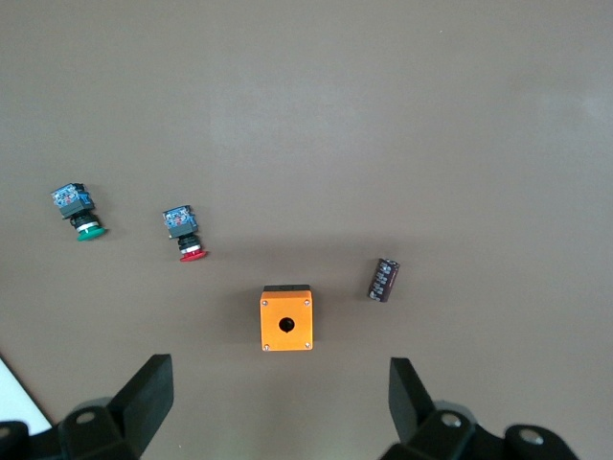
Input: depth from camera for the spot at (214, 65)
Measure in mm. Leave out the unit.
Output: 517
Input: depth from camera for the spot at (347, 323)
Measure in mm. Leave out the unit.
Output: 589
Input: depth from camera for the spot at (34, 149)
Measure in mm. Leave out the unit.
Output: 526
Input: depth from camera for the spot at (22, 348)
Measure in mm. Leave out the unit.
Output: 575
Input: depth from camera for the spot at (584, 402)
Measure in mm. Leave out the unit.
Output: 631
Input: depth from camera for the spot at (517, 402)
Measure in mm. Leave out the unit.
Output: 626
